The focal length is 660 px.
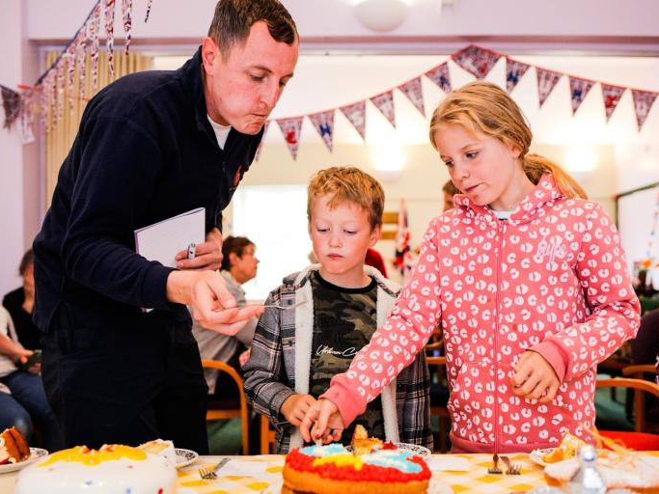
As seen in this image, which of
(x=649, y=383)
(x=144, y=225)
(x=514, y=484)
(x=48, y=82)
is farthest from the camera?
(x=48, y=82)

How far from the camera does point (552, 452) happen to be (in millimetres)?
1277

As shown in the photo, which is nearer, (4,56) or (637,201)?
(4,56)

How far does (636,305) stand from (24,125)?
4.75 metres

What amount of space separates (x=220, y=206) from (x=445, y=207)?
275cm

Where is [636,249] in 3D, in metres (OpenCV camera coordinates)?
(3.98, 0.03, 8.65)

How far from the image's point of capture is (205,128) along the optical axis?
1.46 m

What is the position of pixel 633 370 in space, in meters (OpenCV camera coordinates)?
(1.48, 0.61, 3.25)

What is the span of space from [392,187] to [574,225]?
26.0 feet

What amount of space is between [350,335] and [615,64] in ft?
21.3

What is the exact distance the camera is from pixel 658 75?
7172 millimetres

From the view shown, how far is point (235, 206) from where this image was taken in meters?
9.54

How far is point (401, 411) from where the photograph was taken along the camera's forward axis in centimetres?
184

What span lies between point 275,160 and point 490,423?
8144mm

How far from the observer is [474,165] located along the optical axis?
1582 mm

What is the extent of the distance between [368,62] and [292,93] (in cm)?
118

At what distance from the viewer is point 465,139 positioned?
1.58 m

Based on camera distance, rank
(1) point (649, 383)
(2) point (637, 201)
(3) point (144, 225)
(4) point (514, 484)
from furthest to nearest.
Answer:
(2) point (637, 201), (1) point (649, 383), (3) point (144, 225), (4) point (514, 484)

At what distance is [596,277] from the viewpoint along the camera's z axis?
4.98 ft

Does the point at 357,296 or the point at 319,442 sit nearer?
the point at 319,442

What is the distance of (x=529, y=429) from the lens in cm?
156

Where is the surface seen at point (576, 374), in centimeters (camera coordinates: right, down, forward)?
(52, 27, 141)

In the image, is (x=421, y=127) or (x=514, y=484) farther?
(x=421, y=127)
